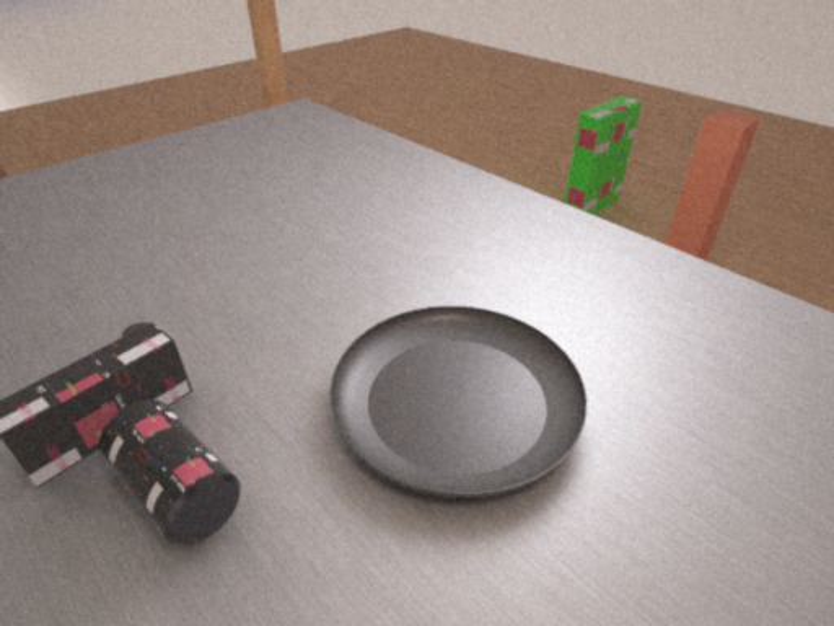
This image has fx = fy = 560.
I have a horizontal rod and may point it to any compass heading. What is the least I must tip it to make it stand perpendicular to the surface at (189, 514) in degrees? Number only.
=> 0
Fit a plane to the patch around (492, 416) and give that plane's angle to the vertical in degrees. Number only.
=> 90
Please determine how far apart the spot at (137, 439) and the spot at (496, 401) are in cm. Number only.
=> 33.0
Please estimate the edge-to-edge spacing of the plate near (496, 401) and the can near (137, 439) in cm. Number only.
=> 9.5
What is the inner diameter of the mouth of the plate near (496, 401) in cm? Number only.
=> 25.1
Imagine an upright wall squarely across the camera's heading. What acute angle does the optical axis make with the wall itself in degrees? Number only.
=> 51
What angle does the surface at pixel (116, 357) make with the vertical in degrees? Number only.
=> 90
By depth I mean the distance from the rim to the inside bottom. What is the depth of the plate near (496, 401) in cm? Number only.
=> 2.4
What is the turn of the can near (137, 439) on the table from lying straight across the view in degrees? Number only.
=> 43
